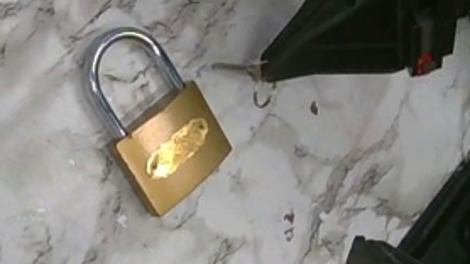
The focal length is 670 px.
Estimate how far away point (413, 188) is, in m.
0.54
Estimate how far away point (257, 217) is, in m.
0.44
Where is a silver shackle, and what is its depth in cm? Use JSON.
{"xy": [124, 34], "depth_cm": 36.5}
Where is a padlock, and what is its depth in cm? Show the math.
Position in the image: (176, 144)
Edges: (104, 33), (196, 187)
Span in the image = √((196 − 104)² + (187 − 33)²) = 179 px
Actual span ≈ 10.1 cm
Distance from the camera = focal length × actual span / span in the image = 670 × 10.1 / 179 = 37.8 cm
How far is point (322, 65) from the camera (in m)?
0.39
